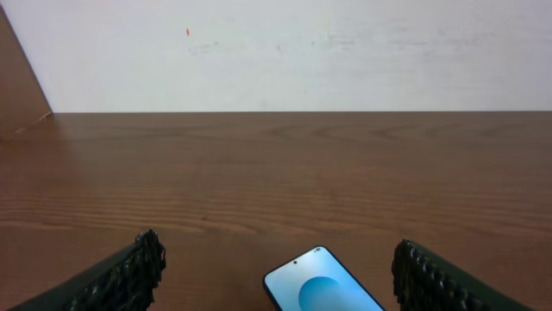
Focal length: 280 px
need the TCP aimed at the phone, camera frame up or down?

Down.

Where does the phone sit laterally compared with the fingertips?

1.2 inches to the right.

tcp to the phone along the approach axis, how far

4.1 inches.

